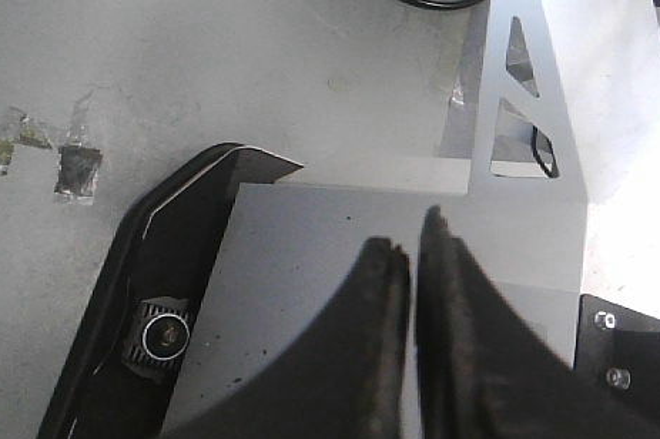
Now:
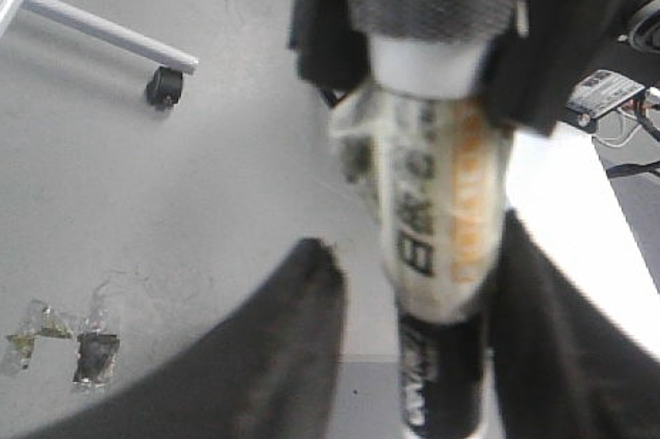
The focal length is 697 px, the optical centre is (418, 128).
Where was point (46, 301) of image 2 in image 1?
[24, 109]
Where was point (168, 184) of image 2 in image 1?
[154, 1]
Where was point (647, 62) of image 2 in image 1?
out of view
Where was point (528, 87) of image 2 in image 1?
moved
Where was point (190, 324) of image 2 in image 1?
[176, 146]
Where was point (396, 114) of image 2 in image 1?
moved
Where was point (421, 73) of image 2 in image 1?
moved
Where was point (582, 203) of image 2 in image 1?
[619, 28]
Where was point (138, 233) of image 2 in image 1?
[122, 48]
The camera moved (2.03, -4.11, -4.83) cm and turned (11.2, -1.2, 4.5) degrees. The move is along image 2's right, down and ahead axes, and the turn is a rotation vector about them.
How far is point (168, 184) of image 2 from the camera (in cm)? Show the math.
Same point in image 1: (154, 1)
Lens distortion: small
Corrected for the turn = (154, 1) rotated by (-11.2, 1.2, -4.5) degrees = (170, 159)
Shift in y = 159 - 184 = -25 px
Pixels from centre = 159 - 128 = 31 px
Depth = (focal length * move down - pixels from centre * move ahead) / shift = (697 * (-4.11) - 31 * (-4.83)) / (-25) = (-2864.67 - (-149.73)) / (-25) = -2714.94 / (-25) = 108.6 cm
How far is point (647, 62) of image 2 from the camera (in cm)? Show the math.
Same point in image 1: out of view, so can't triangulate
Depth by eye: about 45.7 cm
